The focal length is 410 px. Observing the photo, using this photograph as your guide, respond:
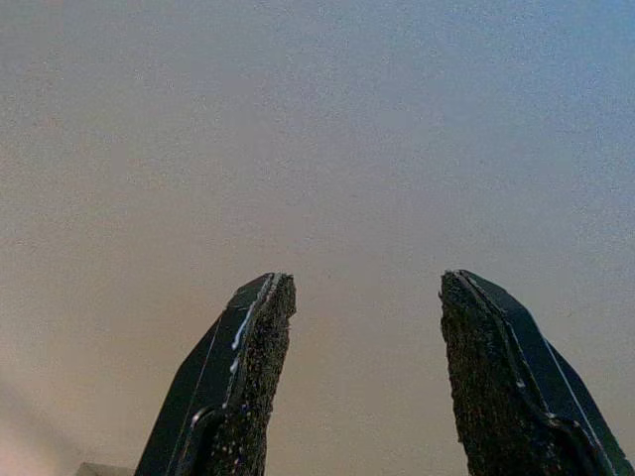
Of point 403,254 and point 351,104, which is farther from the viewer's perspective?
point 403,254

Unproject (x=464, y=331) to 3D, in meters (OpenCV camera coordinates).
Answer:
(0.033, 0.022, 0.092)

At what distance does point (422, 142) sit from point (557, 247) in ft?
0.357

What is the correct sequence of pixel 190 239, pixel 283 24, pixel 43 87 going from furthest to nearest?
pixel 190 239 > pixel 43 87 > pixel 283 24

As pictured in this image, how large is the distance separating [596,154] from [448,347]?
157mm

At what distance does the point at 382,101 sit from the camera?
20.1 cm

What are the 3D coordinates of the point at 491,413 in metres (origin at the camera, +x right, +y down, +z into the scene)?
(0.033, 0.034, 0.077)

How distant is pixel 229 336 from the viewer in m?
0.077

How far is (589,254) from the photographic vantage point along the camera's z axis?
9.48 inches

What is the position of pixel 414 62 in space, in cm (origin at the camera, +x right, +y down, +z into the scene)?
(4.3, -8.1, 18.6)

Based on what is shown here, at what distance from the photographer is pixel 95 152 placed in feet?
0.828

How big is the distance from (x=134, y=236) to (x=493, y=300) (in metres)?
0.278

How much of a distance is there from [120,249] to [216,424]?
0.284 m

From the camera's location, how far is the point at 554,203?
0.222m

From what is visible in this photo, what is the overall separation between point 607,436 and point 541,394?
1.0cm

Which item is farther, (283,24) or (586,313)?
(586,313)

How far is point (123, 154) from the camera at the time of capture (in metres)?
0.250

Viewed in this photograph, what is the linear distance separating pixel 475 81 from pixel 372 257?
0.416ft

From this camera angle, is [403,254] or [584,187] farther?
[403,254]

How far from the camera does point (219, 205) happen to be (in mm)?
265

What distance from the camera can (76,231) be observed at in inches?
12.11

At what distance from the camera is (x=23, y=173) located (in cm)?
27.6

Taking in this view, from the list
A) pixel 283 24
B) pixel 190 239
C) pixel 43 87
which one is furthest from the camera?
pixel 190 239
